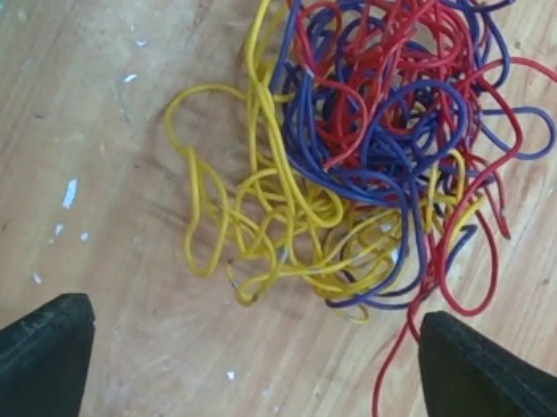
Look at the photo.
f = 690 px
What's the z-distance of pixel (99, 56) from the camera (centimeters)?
Approximately 19.9 cm.
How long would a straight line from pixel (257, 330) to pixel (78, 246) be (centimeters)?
Approximately 6.5 cm.
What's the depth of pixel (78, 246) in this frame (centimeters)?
Approximately 20.1 cm.
